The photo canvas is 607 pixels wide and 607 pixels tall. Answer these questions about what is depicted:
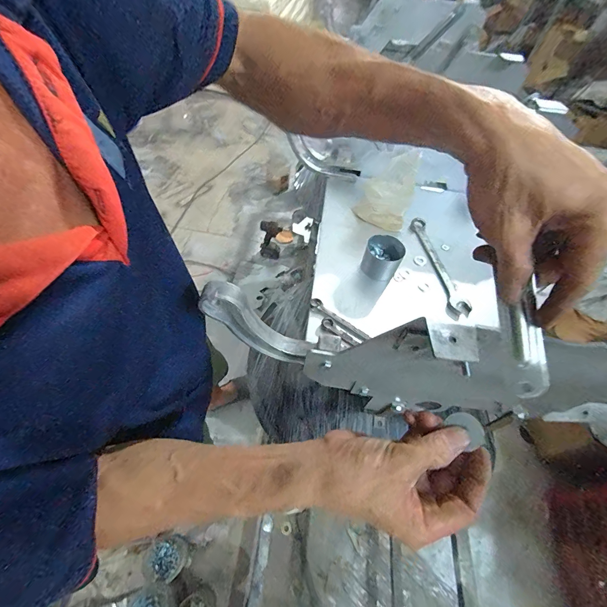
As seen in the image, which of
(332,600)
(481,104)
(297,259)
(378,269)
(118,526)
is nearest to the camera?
(481,104)

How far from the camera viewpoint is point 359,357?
0.371 m

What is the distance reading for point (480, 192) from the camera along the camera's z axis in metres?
0.204

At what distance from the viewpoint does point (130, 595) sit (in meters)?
1.001

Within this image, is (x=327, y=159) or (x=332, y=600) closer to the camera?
(x=327, y=159)

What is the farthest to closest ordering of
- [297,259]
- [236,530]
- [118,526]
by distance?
[297,259], [236,530], [118,526]

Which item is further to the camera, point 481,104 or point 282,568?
point 282,568

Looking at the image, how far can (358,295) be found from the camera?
54.6cm

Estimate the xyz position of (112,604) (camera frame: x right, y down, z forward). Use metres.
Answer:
(-0.608, 0.959, 1.013)

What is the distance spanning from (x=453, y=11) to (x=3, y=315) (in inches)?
41.56

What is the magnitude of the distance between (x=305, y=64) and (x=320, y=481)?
1.088ft

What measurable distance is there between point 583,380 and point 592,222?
0.274m

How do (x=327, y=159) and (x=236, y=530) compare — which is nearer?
(x=327, y=159)

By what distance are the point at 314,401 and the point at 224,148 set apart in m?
2.462

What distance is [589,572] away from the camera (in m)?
1.105

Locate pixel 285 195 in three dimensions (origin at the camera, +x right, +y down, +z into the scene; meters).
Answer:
(-0.131, -0.786, 2.329)

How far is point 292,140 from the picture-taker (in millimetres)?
696

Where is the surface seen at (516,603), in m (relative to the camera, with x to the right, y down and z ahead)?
(0.766, 1.079, 1.137)

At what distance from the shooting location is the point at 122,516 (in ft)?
0.862

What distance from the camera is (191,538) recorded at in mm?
1122

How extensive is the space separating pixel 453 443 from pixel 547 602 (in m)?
1.545

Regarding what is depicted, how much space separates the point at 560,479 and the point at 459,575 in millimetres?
860

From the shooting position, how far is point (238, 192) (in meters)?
2.408
